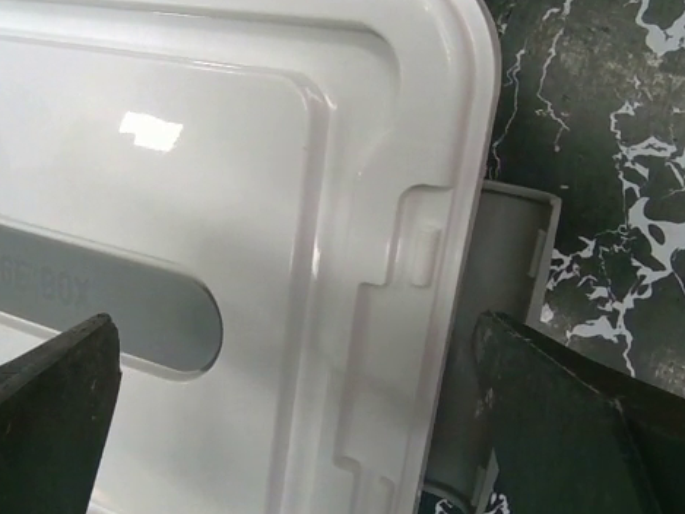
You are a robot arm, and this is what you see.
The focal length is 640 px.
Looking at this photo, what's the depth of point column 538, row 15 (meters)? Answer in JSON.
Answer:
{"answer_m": 0.281}
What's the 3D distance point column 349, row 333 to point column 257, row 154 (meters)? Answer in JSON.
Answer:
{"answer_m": 0.055}
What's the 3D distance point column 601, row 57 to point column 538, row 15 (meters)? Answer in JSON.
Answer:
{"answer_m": 0.033}
